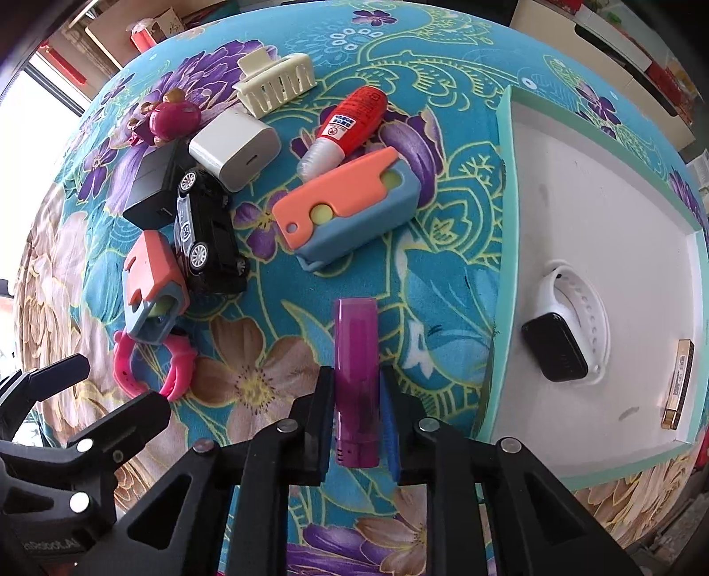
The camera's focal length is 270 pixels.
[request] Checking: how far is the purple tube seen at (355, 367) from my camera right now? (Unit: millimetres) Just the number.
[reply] 115
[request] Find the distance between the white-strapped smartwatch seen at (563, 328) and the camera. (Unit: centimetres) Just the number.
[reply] 8.9
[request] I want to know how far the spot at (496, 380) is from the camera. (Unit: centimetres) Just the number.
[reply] 9.6
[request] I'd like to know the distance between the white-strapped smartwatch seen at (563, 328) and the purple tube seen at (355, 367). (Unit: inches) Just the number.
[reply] 3.6
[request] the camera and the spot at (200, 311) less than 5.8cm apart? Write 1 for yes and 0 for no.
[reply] 0
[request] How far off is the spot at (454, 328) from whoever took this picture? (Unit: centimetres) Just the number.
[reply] 12.3
